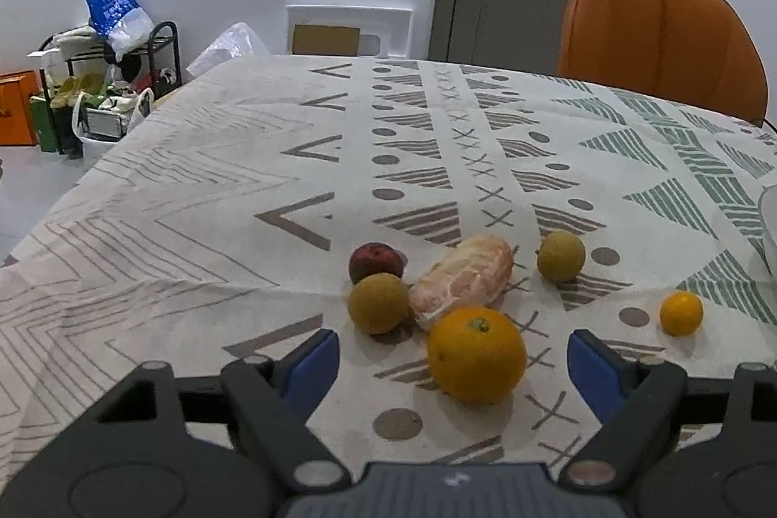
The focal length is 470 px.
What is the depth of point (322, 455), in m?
0.064
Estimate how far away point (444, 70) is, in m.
0.477
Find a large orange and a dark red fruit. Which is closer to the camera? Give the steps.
Large orange: pixel (477, 353), depth: about 16.6 cm
Dark red fruit: pixel (373, 260), depth: about 21.3 cm
Compare the depths: 16.6 < 21.3
Closer to the camera: large orange
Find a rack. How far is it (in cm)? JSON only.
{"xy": [178, 51], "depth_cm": 146.2}
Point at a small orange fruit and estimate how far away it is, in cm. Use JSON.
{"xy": [680, 312], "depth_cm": 21.4}
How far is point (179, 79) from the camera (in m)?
1.530
